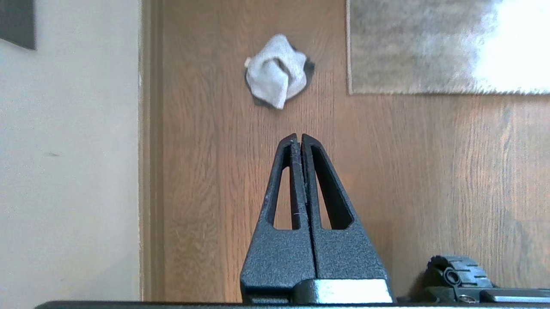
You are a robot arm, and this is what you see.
The spot at (163, 240) is at a depth of 60.1 cm.
The spot at (348, 178) and the spot at (337, 143) are 8.0 cm apart.
Relative to the camera, the spot at (239, 146) sits at a depth of 60.3 cm.
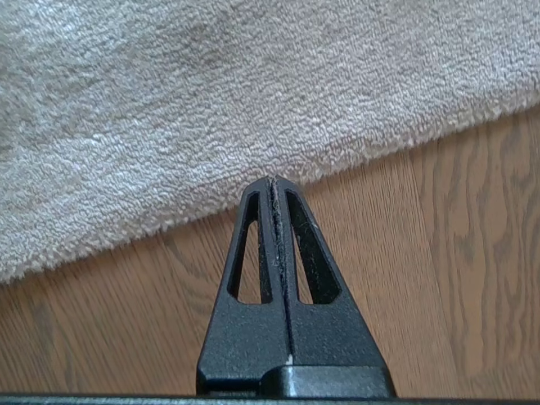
The spot at (172, 329) is at a depth of 34.8 cm.
The spot at (378, 170) and the spot at (26, 264) are 33.5 cm apart.
Relative to the camera, the spot at (185, 26) sits at a depth of 29.6 cm.
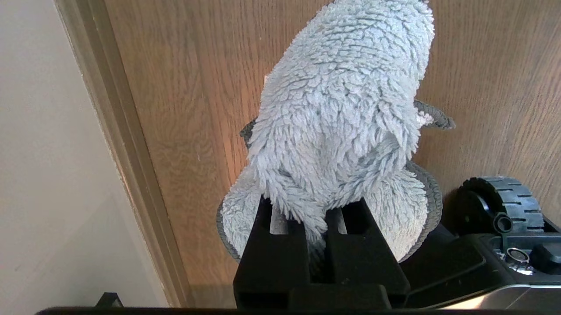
The spot at (76, 49) is at a depth of 34.9 cm.
The spot at (521, 101) and the spot at (173, 155) are 58.1 cm apart.
Relative to the camera, the spot at (211, 243) sits at a depth of 61.2 cm.
